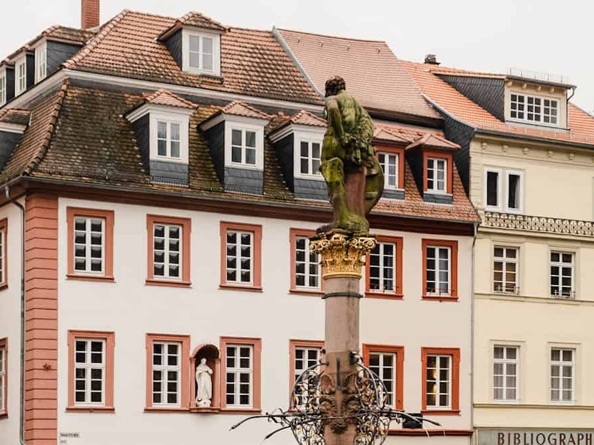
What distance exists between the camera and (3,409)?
41.9 metres

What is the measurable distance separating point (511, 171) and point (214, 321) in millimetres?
10988

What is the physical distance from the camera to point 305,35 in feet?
164

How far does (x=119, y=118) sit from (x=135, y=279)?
420cm

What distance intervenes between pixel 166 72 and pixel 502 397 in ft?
43.9

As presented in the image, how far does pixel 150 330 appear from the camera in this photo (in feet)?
137

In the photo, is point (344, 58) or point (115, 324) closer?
point (115, 324)

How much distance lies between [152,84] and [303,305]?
7.00 metres

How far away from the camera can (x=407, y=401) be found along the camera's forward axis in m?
46.2

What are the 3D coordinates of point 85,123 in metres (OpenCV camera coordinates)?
(-5.26, -2.47, 41.90)

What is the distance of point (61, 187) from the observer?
4055 cm

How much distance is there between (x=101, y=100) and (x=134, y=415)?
26.4ft

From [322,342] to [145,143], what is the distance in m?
7.15

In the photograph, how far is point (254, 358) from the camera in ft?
142

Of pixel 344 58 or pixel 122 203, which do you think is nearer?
pixel 122 203

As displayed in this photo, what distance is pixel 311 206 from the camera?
44.3m

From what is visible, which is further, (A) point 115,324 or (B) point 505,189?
(B) point 505,189

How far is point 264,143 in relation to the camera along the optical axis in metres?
44.5

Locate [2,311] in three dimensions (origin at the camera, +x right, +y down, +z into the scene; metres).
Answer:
(-7.40, 2.23, 42.35)

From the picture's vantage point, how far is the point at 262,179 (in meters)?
43.9

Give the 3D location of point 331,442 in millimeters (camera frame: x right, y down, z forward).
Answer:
(419, 2657, 20363)
